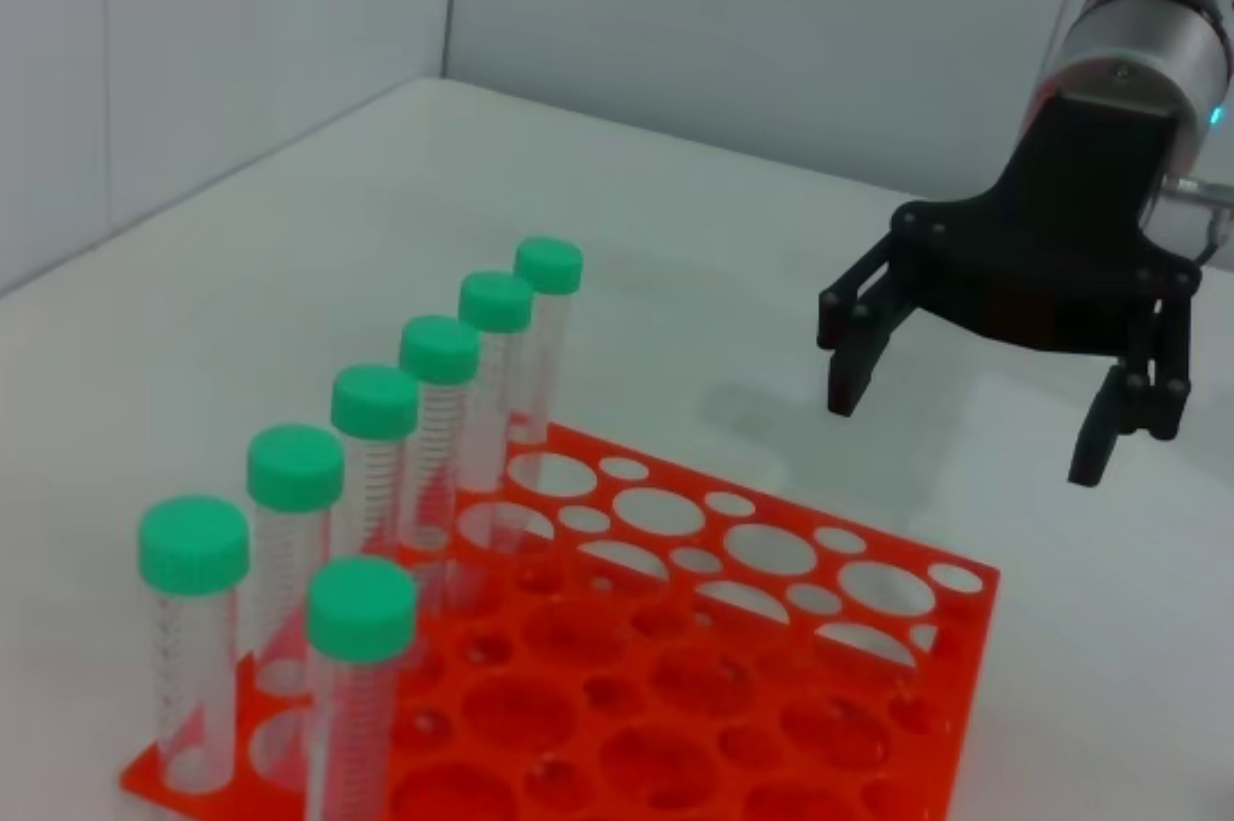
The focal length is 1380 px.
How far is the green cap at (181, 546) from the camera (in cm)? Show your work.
Real size ≈ 2.0 cm
Opposite edges: (139, 546), (248, 546)
Apparent size = 248 − 139 = 109 px
Depth = focal length × real size ÷ apparent size = 1380 × 2.0 ÷ 109 = 25.3 cm
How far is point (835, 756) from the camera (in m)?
0.356
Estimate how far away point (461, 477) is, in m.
0.408
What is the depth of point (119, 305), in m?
0.589
